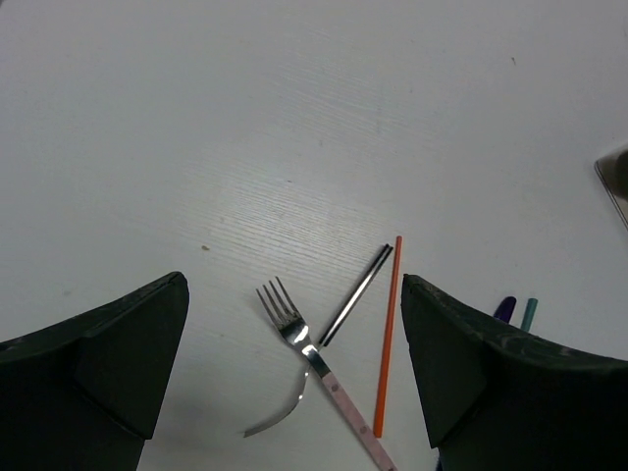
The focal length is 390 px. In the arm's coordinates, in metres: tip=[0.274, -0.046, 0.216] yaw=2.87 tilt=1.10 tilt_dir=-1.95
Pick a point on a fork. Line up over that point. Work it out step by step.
Fork: at (287, 318)
Spot straight below the gripper: (253, 303)
Error right in the image ≈ 0.030 m
Error up in the image ≈ -0.014 m
Image right, in the arm's axes = (cos(yaw), sin(yaw)) = (cos(2.87), sin(2.87)) = (-0.963, 0.268)
Image up, in the arm's axes = (-sin(yaw), cos(yaw)) = (-0.268, -0.963)
Move = error right × image right + error up × image up = 0.030 × (-0.963, 0.268) + (-0.014) × (-0.268, -0.963) = (-0.025, 0.022) m
Goal = tip + move = (0.274, -0.046) + (-0.025, 0.022) = (0.249, -0.024) m
Length of the move = √((-0.025)² + 0.022²) = 0.033 m
Lined up already (within 0.02 m)? 0.033 ≥ 0.02, so no
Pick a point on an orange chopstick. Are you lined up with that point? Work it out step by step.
Orange chopstick: at (378, 427)
Spot straight below the gripper: (253, 303)
Error right in the image ≈ 0.115 m
Error up in the image ≈ -0.110 m
Image right, in the arm's axes = (cos(yaw), sin(yaw)) = (cos(2.87), sin(2.87)) = (-0.963, 0.268)
Image up, in the arm's axes = (-sin(yaw), cos(yaw)) = (-0.268, -0.963)
Move = error right × image right + error up × image up = 0.115 × (-0.963, 0.268) + (-0.110) × (-0.268, -0.963) = (-0.081, 0.137) m
Goal = tip + move = (0.274, -0.046) + (-0.081, 0.137) = (0.193, 0.091) m
Length of the move = √((-0.081)² + 0.137²) = 0.159 m
Lined up (within 0.02 m)? 0.159 ≥ 0.02, so no
